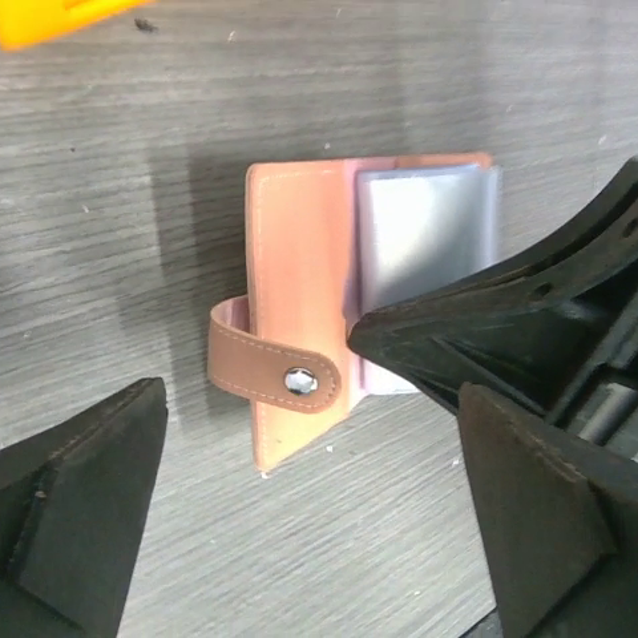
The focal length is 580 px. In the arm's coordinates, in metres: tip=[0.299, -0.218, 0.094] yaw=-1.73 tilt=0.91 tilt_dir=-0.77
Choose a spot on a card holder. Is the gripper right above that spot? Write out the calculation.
Card holder: pixel (302, 253)
Where the gripper would land: (217, 354)
Error right in the picture ≈ 0.036 m
Error up in the picture ≈ 0.032 m
Picture right, in the arm's axes = (cos(yaw), sin(yaw)) = (cos(-1.73), sin(-1.73)) = (-0.159, -0.987)
Picture up, in the arm's axes = (-sin(yaw), cos(yaw)) = (0.987, -0.159)
Move = error right · picture right + error up · picture up = 0.036 · (-0.159, -0.987) + 0.032 · (0.987, -0.159) = (0.026, -0.041) m
Goal = tip + move = (0.299, -0.218) + (0.026, -0.041) = (0.325, -0.259) m
Length of the move = √(0.026² + (-0.041)²) = 0.049 m
Lined up (within 0.02 m)? 0.049 ≥ 0.02, so no
